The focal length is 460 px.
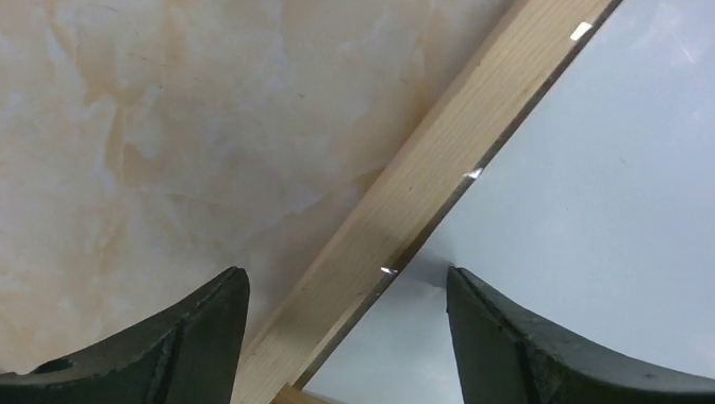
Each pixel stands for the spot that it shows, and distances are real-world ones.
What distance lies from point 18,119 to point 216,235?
7.5cm

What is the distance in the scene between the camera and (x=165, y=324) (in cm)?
9.4

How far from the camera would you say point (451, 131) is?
13.1cm

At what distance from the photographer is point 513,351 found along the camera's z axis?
90 millimetres

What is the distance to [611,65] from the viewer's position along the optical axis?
135mm

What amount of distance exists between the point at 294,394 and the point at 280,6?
13.1cm

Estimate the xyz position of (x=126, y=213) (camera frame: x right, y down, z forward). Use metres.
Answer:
(-0.079, 0.004, 0.154)

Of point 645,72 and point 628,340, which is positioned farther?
point 628,340

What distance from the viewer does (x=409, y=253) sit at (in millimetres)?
152

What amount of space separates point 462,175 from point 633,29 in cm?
6.3

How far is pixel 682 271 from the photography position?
0.148 meters

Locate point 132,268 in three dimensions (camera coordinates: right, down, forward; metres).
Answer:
(-0.079, 0.023, 0.158)

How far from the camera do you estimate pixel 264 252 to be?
0.154m

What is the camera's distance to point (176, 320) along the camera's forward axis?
0.316ft

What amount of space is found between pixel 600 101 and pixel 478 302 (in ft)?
0.236

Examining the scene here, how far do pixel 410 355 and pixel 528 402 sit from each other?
3.16 inches

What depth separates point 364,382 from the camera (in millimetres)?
164

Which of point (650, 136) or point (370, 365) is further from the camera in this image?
point (370, 365)

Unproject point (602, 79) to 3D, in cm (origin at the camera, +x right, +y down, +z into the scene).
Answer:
(7.1, -3.6, 13.6)
